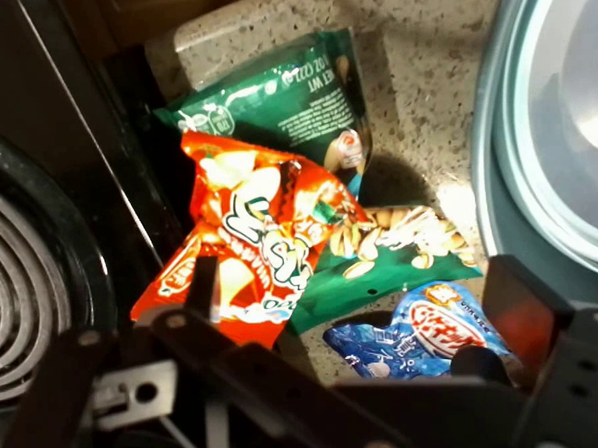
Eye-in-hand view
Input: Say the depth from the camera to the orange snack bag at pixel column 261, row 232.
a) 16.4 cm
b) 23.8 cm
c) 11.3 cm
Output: b
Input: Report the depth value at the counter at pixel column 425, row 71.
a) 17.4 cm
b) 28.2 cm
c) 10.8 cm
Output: b
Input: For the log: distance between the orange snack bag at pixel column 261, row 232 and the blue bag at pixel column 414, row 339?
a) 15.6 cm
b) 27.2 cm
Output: a
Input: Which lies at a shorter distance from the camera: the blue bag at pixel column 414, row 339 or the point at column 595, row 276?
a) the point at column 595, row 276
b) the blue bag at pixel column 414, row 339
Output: a
